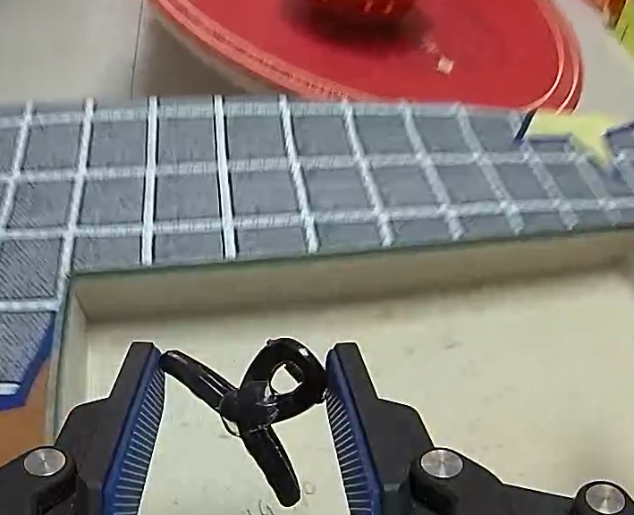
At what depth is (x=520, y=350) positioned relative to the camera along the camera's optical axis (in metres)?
0.242

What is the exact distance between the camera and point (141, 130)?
30.2cm

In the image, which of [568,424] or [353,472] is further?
[568,424]

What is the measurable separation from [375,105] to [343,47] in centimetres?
29.3

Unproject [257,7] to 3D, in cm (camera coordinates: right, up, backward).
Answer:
(-6.8, 31.3, -64.0)

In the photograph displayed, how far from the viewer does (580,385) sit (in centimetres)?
23.4

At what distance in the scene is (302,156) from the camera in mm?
307

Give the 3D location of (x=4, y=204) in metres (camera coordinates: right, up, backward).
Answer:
(-0.164, 0.026, -0.257)

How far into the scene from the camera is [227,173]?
29.2 centimetres

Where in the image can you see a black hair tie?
[258,402]

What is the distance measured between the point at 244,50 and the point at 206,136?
31.2 cm

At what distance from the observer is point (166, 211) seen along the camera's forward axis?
270mm

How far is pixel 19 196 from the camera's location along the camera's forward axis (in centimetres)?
26.1

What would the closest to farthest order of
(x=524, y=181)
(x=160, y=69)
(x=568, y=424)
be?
(x=568, y=424) < (x=524, y=181) < (x=160, y=69)

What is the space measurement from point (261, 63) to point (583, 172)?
14.22 inches

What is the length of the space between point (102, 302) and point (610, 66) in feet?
6.081

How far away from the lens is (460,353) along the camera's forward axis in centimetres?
23.7

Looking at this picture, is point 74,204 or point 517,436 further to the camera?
point 74,204
